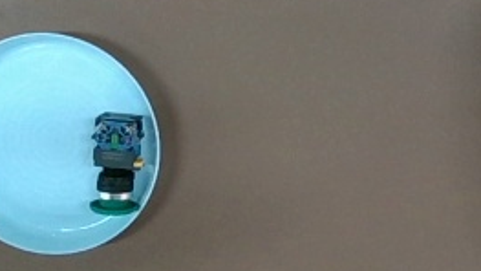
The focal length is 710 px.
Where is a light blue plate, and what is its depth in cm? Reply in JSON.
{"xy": [22, 105], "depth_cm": 58.9}
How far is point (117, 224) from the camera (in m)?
0.58
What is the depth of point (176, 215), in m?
0.60
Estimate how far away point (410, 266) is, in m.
0.59
